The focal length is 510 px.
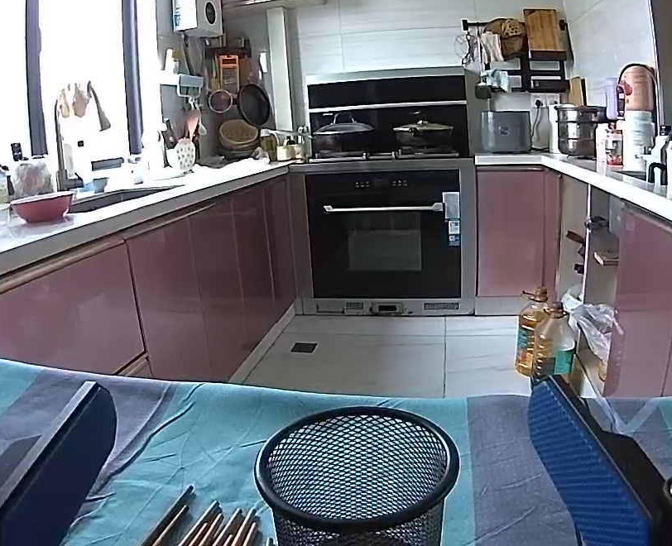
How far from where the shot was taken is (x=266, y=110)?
9.438ft

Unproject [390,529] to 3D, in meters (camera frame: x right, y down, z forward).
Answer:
(0.021, 0.099, 0.177)

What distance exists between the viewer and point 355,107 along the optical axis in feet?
8.679

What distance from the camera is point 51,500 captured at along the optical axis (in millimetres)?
75

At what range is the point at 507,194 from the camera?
2.265m

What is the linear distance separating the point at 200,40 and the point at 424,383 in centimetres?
211.8

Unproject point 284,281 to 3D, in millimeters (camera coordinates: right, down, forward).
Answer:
(-250, 43, 2456)

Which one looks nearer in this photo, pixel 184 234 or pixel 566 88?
pixel 184 234

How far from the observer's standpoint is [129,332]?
1.180 m

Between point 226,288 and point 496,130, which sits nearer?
point 226,288

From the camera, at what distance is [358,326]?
246.7 centimetres

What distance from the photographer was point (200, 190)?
155.8 cm

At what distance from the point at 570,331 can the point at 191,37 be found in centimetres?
231.0

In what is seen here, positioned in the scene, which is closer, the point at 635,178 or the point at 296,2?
the point at 635,178

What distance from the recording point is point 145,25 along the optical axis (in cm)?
217.1

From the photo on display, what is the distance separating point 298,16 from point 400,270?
1.611 meters

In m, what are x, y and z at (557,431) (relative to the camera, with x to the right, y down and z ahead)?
(0.047, 0.034, 0.097)

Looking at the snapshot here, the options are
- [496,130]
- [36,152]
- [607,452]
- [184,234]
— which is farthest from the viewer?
[496,130]

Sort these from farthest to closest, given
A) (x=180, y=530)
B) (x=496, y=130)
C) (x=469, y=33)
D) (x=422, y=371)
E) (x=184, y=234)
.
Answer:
(x=469, y=33) → (x=496, y=130) → (x=422, y=371) → (x=184, y=234) → (x=180, y=530)

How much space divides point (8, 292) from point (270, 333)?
5.012ft

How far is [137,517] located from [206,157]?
8.328ft

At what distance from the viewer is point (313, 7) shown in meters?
2.705

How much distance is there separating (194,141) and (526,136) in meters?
1.657
